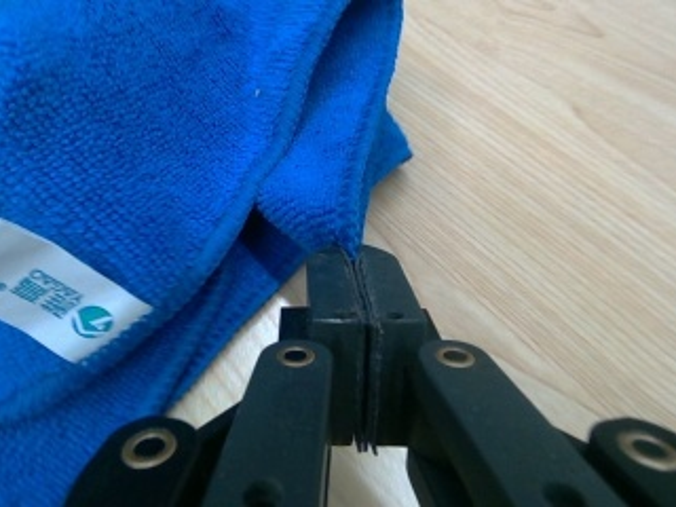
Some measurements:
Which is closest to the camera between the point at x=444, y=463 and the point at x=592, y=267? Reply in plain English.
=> Should be the point at x=444, y=463.
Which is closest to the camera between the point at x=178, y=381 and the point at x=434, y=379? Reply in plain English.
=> Should be the point at x=434, y=379.
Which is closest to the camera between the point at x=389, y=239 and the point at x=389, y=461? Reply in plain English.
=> Should be the point at x=389, y=461.
